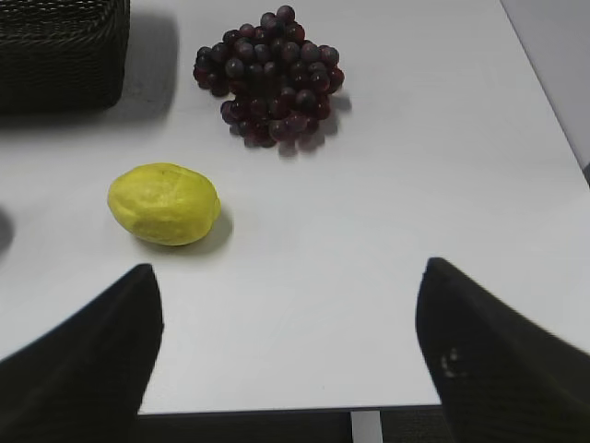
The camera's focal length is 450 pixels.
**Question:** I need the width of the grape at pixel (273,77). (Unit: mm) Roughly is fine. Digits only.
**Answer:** 121

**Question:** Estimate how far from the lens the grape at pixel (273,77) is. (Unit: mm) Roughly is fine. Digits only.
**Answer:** 432

